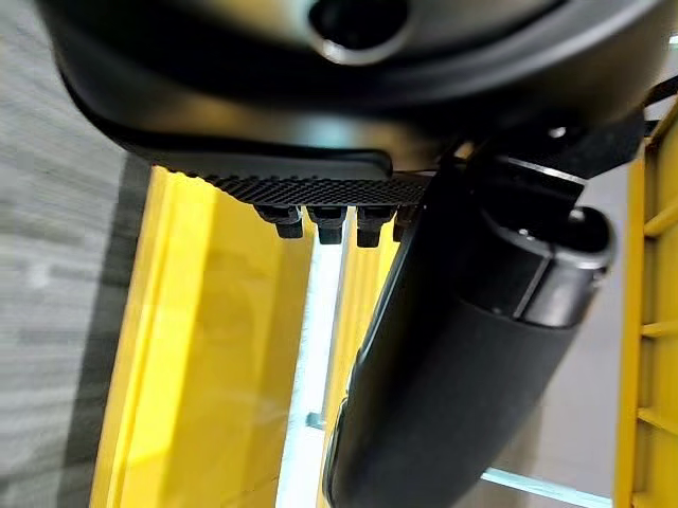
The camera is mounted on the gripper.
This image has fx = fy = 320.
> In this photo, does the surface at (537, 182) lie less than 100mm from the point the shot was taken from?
yes
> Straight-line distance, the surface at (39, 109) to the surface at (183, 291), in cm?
36.3cm
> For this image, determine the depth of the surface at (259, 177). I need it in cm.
7.4cm
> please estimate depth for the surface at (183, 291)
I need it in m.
0.550m
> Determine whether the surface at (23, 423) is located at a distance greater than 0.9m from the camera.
no
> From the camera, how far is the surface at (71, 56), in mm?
46mm
